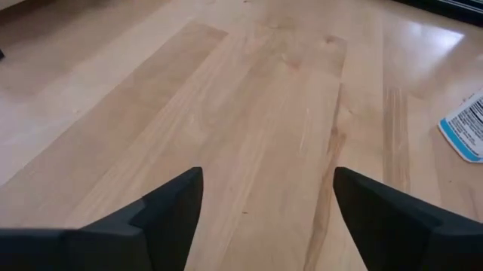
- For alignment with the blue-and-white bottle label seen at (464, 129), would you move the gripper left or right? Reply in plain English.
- I'd say right.
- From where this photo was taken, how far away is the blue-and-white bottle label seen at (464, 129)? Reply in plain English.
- 21.5 cm.
